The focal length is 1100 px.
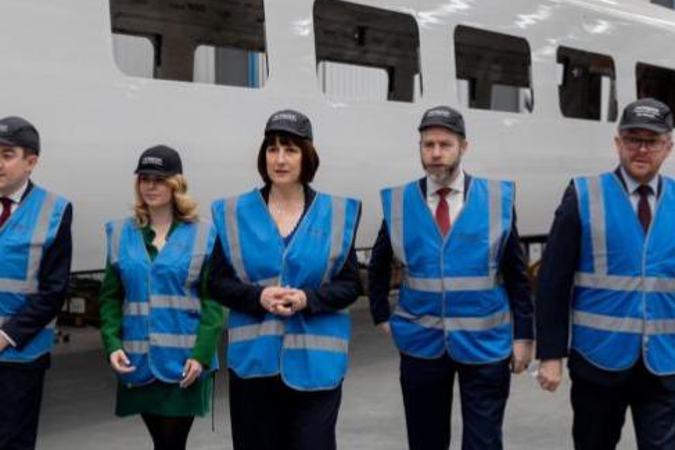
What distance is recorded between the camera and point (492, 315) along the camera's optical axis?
3996mm

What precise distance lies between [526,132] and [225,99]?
3.39m

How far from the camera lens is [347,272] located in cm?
387

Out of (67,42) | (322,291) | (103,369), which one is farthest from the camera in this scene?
(103,369)

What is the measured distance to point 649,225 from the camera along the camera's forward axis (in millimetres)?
3877

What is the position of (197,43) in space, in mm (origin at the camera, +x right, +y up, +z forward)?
(-969, 1252, 7642)

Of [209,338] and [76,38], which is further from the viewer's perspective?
[76,38]

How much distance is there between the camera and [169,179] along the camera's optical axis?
4145 millimetres

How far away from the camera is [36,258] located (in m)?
3.99

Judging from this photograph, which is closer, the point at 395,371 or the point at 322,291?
the point at 322,291

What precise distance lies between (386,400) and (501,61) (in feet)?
10.3

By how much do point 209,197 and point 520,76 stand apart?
366cm

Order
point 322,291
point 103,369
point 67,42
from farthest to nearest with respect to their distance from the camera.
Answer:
point 103,369 > point 67,42 > point 322,291

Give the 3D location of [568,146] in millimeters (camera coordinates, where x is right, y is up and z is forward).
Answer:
(1992, 677, 9734)

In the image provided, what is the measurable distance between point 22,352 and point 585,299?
202cm

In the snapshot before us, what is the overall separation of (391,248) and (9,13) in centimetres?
245

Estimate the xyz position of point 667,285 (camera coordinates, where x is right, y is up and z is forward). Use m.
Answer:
(1.13, -0.21, 3.85)

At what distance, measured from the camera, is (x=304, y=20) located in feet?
23.1

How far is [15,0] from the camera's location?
5.43 meters

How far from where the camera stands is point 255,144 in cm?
681

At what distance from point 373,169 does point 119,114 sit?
7.23ft

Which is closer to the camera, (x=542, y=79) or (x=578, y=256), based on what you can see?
(x=578, y=256)

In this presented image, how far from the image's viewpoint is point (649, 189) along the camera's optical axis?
3919mm
